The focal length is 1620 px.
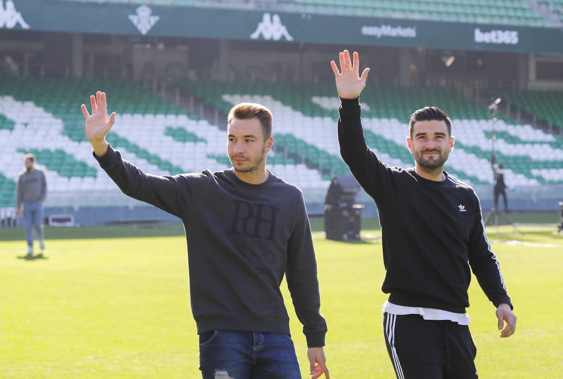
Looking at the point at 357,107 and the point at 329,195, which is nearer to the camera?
the point at 357,107

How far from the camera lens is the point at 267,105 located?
68.5m

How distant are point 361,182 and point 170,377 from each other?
4.66 m

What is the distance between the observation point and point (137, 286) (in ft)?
73.6

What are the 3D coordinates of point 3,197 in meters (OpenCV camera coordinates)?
(-8.83, 0.25, 51.31)

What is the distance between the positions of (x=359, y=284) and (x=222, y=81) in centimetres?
4992

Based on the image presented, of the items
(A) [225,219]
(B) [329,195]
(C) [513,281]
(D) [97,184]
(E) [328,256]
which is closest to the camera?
(A) [225,219]

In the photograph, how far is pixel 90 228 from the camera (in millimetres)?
47281

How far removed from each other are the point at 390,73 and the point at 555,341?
64396 mm

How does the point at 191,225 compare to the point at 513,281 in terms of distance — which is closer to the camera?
the point at 191,225

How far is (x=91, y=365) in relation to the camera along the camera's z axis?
44.1 feet

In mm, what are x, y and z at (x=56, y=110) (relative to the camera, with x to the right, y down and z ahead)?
(-8755, -3091, 62906)

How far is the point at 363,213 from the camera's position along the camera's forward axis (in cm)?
5762

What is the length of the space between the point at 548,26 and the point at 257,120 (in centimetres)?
6546

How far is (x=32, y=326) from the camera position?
1681cm

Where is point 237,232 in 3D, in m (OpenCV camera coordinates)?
(-0.20, 0.20, 7.45)

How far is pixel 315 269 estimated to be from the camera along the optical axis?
7984 mm

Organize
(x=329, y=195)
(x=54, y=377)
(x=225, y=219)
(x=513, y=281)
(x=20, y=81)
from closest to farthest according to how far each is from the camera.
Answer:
1. (x=225, y=219)
2. (x=54, y=377)
3. (x=513, y=281)
4. (x=329, y=195)
5. (x=20, y=81)

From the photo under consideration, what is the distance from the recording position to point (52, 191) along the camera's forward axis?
5028 cm

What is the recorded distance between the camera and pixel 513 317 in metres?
8.44

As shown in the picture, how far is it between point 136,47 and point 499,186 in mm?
26136

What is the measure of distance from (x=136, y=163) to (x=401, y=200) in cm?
5037

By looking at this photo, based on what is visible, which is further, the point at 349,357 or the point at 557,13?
the point at 557,13
